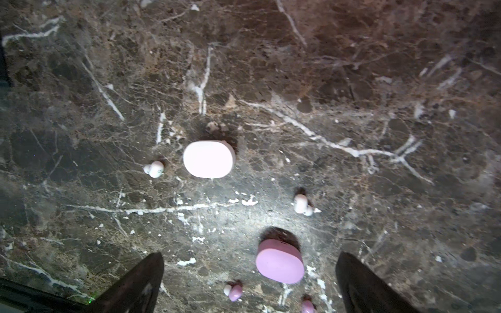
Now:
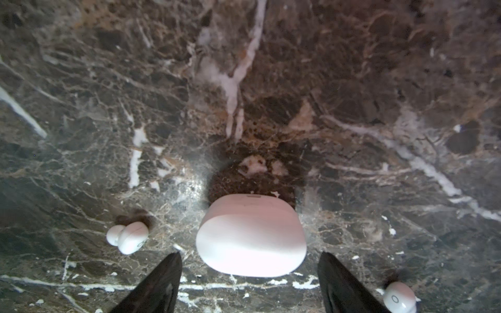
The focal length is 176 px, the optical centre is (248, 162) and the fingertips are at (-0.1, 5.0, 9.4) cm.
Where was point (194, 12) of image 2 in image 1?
[184, 65]
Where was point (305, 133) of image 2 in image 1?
[232, 108]
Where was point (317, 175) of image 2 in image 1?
[242, 129]
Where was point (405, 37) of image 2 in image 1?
[264, 65]
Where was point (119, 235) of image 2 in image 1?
[149, 167]
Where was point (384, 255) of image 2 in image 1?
[288, 177]
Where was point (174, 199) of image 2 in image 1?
[176, 148]
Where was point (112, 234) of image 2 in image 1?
[146, 167]
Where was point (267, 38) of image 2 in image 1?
[212, 71]
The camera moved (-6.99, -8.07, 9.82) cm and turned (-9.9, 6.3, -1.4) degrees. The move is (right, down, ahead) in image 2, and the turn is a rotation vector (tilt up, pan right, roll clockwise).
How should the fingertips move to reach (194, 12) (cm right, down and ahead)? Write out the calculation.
In image 1: (184, 65)
Lens distortion: small
With the camera's turn undone = (184, 65) rotated by (9.9, -6.3, 1.4) degrees = (154, 12)
Parallax in x = 154 - 194 = -40 px
Pixels from centre = 154 - 248 = -94 px
Depth = (focal length × move right - pixels from centre × move ahead) / parallax = (176 × (-6.99) - (-94) × 9.82) / (-40) = (-1230.24 - (-923.08)) / (-40) = -307.16 / (-40) = 7.7 cm
Right of the camera ≈ -2.4 cm
Down from the camera ≈ -6.1 cm
Offset = (right, down, depth) - fingertips = (-2.4, -6.1, 7.7) - (-0.1, 5.0, 9.4) = (-2.3, -11.1, -1.7) cm
Is that point where the fingertips would close? no
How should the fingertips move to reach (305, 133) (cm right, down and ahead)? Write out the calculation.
In image 1: (232, 108)
Lens distortion: small
With the camera's turn undone = (232, 108) rotated by (9.9, -6.3, 1.4) degrees = (212, 71)
Parallax in x = 212 - 305 = -93 px
Pixels from centre = 212 - 248 = -36 px
Depth = (focal length × move right - pixels from centre × move ahead) / parallax = (176 × (-6.99) - (-36) × 9.82) / (-93) = (-1230.24 - (-353.52)) / (-93) = -876.72 / (-93) = 9.4 cm
Right of the camera = (x - centre x) × depth / focal length = (305 - 248) × 9.4 / 176 = 3.0 cm
Down from the camera = (y - centre y) × depth / focal length = (133 - 162) × 9.4 / 176 = -1.5 cm
Offset = (right, down, depth) - fingertips = (3.0, -1.5, 9.4) - (-0.1, 5.0, 9.4) = (3.1, -6.5, 0.0) cm
Is that point where the fingertips would close? no
